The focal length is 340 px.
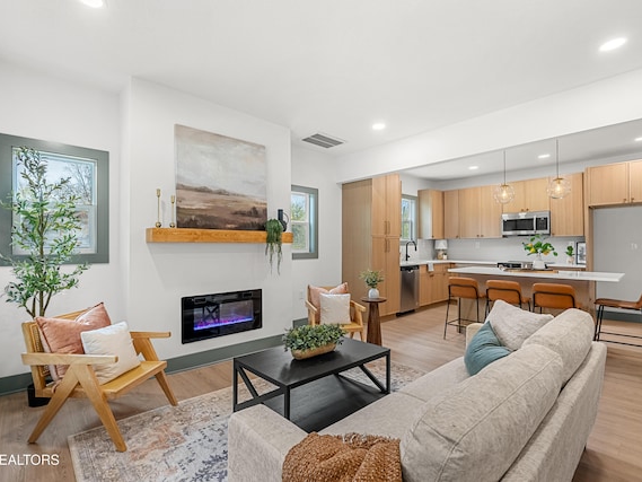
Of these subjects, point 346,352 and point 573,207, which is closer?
point 346,352

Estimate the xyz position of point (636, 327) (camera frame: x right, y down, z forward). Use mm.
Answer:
(4910, 1348, 5324)

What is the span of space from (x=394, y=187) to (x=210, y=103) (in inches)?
133

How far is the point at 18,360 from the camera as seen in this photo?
300cm

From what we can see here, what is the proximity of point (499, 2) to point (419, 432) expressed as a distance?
262cm

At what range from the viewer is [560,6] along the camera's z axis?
2259 millimetres

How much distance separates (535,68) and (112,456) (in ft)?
14.4

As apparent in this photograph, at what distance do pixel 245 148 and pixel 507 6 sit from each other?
9.28 feet

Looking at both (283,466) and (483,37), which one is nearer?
(283,466)

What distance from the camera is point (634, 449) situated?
7.29ft

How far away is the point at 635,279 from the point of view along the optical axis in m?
5.64

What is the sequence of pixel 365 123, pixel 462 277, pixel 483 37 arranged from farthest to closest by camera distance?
pixel 462 277 > pixel 365 123 > pixel 483 37

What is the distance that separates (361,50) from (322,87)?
73cm

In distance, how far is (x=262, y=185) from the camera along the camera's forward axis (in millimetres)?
4189

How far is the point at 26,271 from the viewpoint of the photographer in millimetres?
2675

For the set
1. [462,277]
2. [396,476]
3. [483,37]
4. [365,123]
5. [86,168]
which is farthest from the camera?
[462,277]

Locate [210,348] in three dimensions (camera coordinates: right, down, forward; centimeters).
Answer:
(-123, 119, 375)

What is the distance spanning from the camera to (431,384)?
7.17ft

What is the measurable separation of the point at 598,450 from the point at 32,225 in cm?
452

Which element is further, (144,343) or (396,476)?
(144,343)

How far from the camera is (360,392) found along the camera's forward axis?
267 cm

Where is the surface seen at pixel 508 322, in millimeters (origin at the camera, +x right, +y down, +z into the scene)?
(1221, 529, 2228)

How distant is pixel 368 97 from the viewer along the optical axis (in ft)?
11.9
